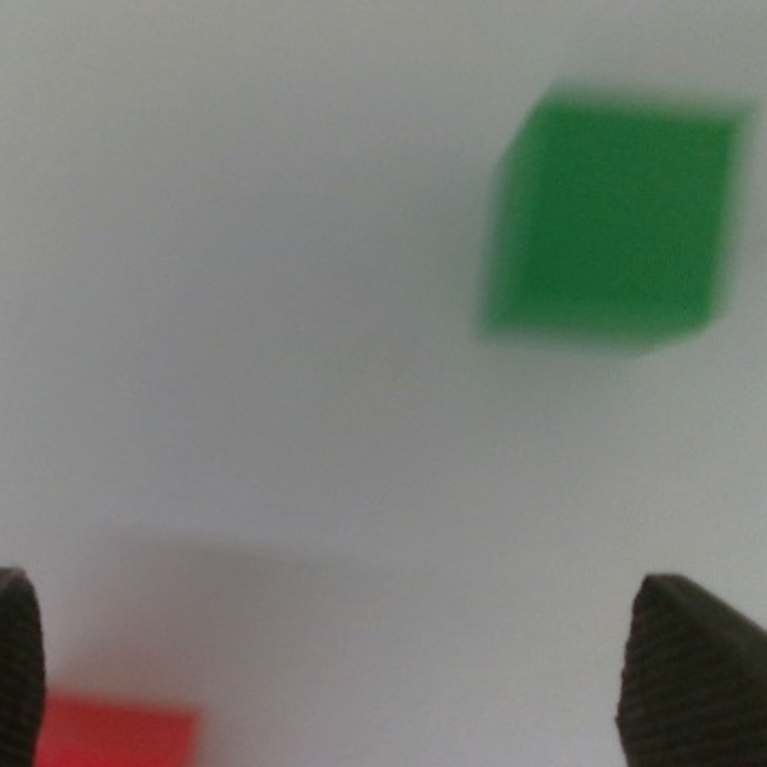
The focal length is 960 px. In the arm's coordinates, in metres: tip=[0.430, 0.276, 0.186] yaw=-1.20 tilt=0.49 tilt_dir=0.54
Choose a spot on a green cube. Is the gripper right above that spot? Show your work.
Green cube: at (614, 218)
Spot straight below the gripper: (354, 564)
Error right in the picture ≈ 0.062 m
Error up in the picture ≈ 0.086 m
Picture right, in the arm's axes = (cos(yaw), sin(yaw)) = (cos(-1.20), sin(-1.20)) = (0.362, -0.932)
Picture up, in the arm's axes = (-sin(yaw), cos(yaw)) = (0.932, 0.362)
Move = error right × picture right + error up × picture up = 0.062 × (0.362, -0.932) + 0.086 × (0.932, 0.362) = (0.103, -0.027) m
Goal = tip + move = (0.430, 0.276) + (0.103, -0.027) = (0.533, 0.249) m
Length of the move = √(0.103² + (-0.027)²) = 0.106 m
Lined up (within 0.02 m)? 0.106 ≥ 0.02, so no
